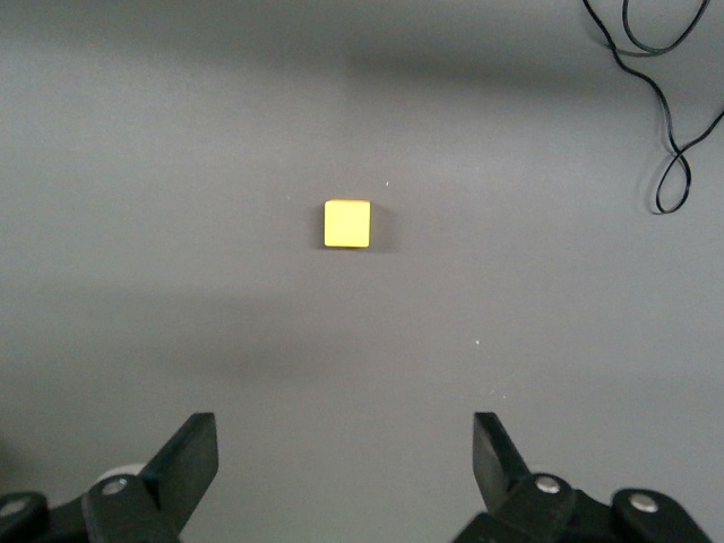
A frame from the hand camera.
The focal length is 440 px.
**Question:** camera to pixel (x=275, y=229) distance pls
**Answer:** Approximately 54.5 cm.

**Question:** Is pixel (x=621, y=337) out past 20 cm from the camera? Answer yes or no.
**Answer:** Yes

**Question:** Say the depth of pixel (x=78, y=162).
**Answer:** 53.3 cm.

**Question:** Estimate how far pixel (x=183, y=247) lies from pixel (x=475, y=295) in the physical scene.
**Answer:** About 37.4 cm.

